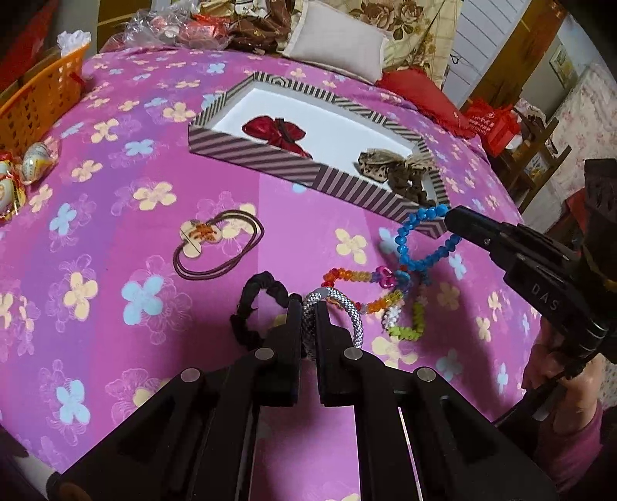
- the point at (175, 308) vs the point at (144, 215), which is further away
- the point at (144, 215)
- what is distance of the point at (246, 96) to the camera
In cm, please.
- 32.2 cm
- Quick one: depth of the point at (497, 237)? In cm, please.
- 11.8 cm
- Is the distance from the camera to the point at (268, 440) smaller than the distance from the camera to the point at (324, 65)? Return a boolean.
- true
- Depth to the point at (268, 91), please. In cm, please.
- 34.9 cm
